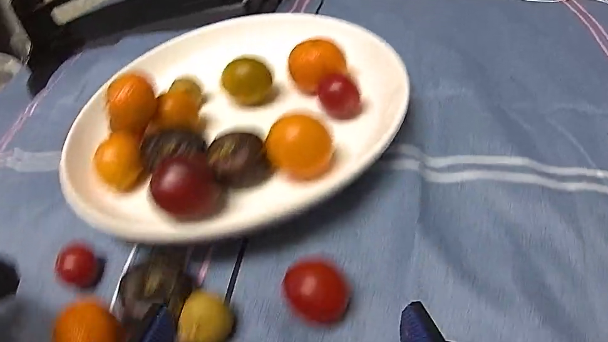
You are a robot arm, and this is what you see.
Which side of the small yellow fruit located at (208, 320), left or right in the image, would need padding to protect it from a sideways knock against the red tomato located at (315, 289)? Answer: Right.
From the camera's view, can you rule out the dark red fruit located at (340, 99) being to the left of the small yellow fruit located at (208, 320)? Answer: Yes.
